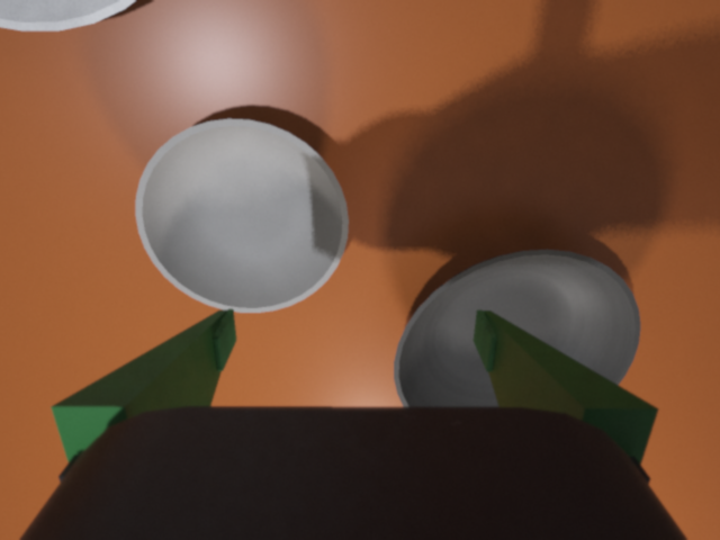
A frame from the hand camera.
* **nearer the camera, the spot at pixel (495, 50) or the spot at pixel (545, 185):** the spot at pixel (495, 50)
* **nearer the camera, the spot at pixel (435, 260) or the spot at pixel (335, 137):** the spot at pixel (335, 137)
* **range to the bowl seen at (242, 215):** 24.2 centimetres
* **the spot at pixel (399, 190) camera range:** 24.7 centimetres
